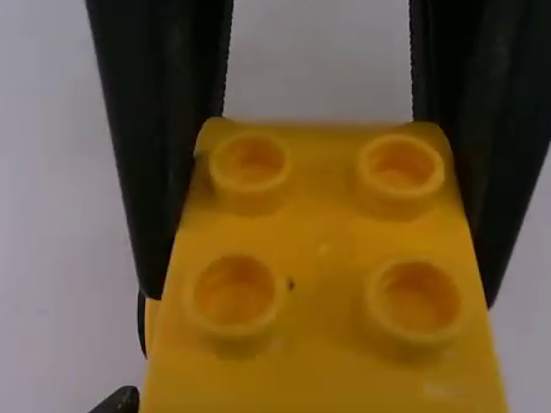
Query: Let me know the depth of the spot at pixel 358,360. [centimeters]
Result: 5 centimeters
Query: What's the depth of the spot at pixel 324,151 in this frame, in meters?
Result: 0.06 meters
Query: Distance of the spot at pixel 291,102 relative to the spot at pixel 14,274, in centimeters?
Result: 9 centimeters
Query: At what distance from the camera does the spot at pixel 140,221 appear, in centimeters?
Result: 6 centimeters
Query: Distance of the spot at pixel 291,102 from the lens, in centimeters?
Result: 15 centimeters
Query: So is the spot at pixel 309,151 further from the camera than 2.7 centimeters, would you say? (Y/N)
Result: Y
